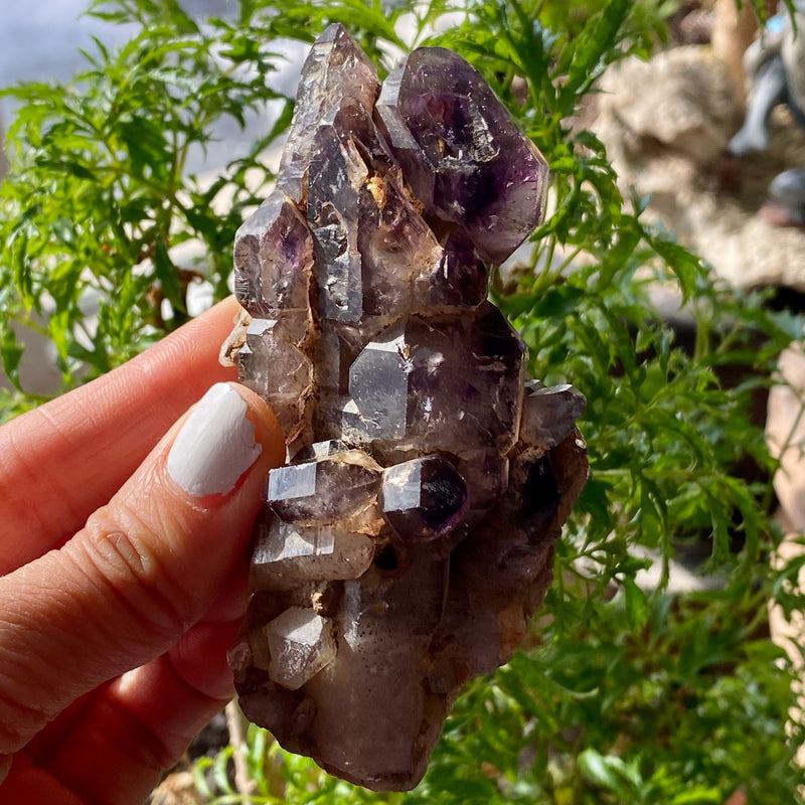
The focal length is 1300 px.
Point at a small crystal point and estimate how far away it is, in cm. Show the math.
Position in the image: (323, 488)
Edge pixels: (266, 500), (379, 476)
Size in the image = √((379 − 266)² + (500 − 476)²) = 116 px
Real size ≈ 1.5 cm
Depth = focal length × real size ÷ size in the image = 1300 × 1.5 ÷ 116 = 16.8 cm
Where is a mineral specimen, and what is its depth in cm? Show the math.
Position in the image: (393, 412)
Edge pixels: (381, 786), (412, 55)
Size in the image = √((412 − 381)² + (786 − 55)²) = 732 px
Real size ≈ 9.5 cm
Depth = focal length × real size ÷ size in the image = 1300 × 9.5 ÷ 732 = 16.9 cm
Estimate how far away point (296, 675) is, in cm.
16.9
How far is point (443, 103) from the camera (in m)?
0.161
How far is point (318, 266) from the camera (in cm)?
16.8
